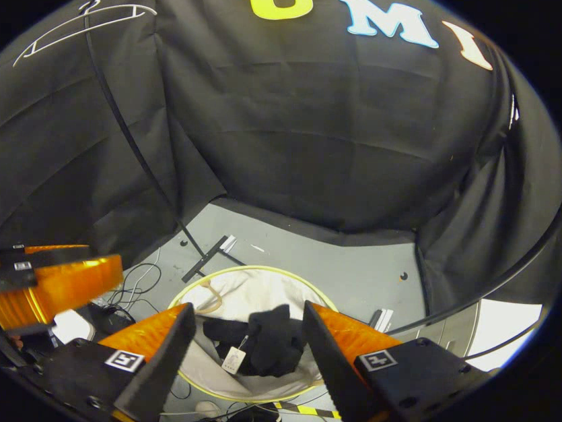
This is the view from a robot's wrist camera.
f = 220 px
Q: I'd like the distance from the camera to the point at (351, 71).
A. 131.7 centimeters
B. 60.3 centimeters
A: B. 60.3 centimeters
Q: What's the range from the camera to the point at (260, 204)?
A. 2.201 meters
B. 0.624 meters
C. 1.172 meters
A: C. 1.172 meters
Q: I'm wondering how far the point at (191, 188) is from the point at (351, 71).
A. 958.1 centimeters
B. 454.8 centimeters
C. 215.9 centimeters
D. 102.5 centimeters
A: D. 102.5 centimeters
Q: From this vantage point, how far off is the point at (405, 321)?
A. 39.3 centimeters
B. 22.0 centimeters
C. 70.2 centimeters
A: C. 70.2 centimeters
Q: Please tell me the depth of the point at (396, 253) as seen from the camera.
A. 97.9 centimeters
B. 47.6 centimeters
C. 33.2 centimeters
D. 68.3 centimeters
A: A. 97.9 centimeters
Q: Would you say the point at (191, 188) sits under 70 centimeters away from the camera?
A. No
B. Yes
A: A. No
